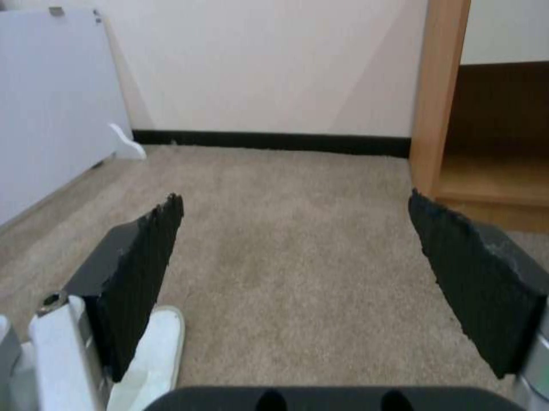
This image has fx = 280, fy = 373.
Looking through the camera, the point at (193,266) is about 629 millimeters away.
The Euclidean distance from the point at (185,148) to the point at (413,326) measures 951 millimeters.
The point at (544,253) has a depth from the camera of 562 millimeters.
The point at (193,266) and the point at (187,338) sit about 157 millimeters from each other.
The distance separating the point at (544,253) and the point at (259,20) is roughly 854 millimeters.
